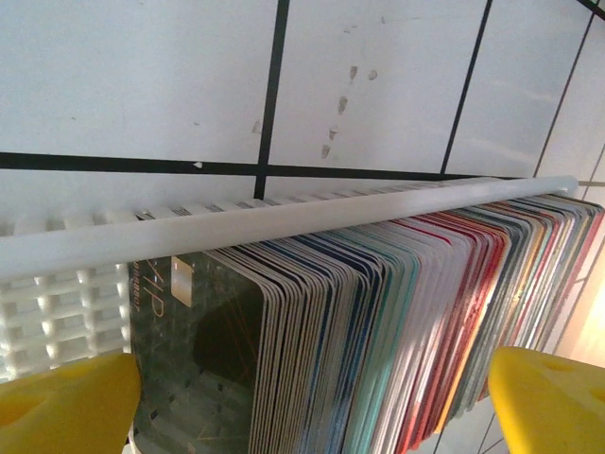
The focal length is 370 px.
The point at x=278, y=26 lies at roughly 11.1 centimeters from the camera.
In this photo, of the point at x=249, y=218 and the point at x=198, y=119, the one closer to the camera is the point at x=249, y=218.
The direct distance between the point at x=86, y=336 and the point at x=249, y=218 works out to 6.7 centimeters.
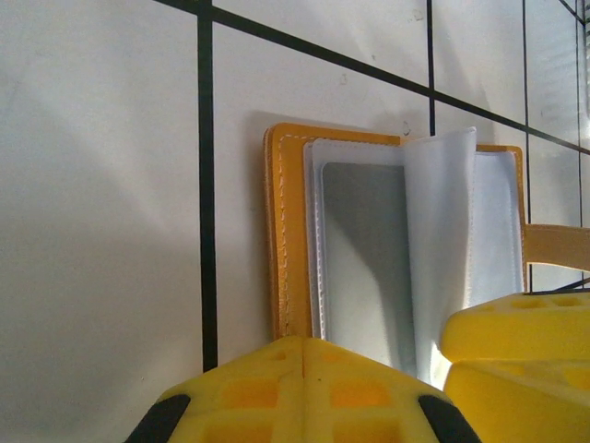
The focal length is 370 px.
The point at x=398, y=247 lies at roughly 12.4 centimeters from the camera.
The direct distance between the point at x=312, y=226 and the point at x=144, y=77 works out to 5.3 centimeters.
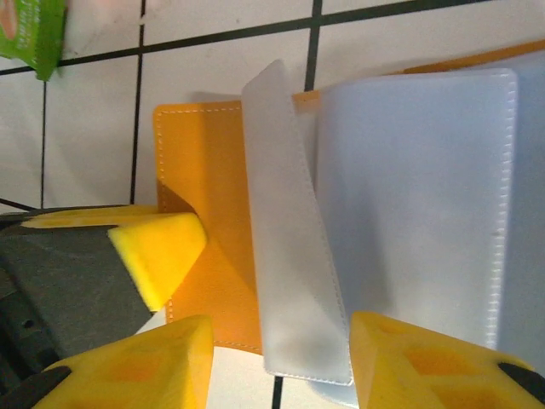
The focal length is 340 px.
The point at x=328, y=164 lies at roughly 10.7 centimeters from the camera.
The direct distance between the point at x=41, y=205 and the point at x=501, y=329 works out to 27.0 centimeters.
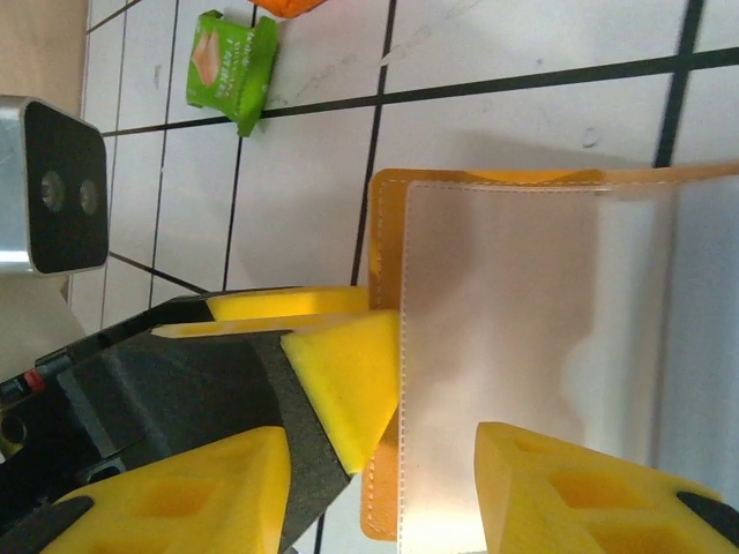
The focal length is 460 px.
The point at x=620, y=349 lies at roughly 10.9 centimeters from the camera.
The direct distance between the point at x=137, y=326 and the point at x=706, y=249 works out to 15.5 centimeters.
